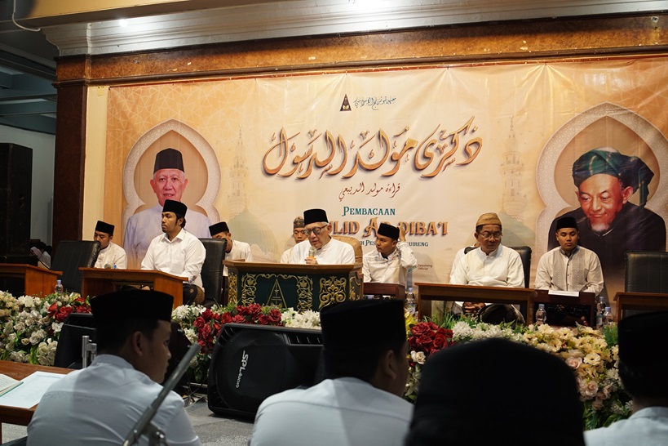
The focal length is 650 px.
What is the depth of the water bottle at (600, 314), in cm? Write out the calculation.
Edge pixels: (602, 296), (598, 329)
True size ~ 23.7 cm
Size in pixels = sqrt((602 - 598)**2 + (329 - 296)**2) = 33 px
Distance from the camera = focal length * true size / size in pixels = 650 * 23.7 / 33 = 466.8 cm
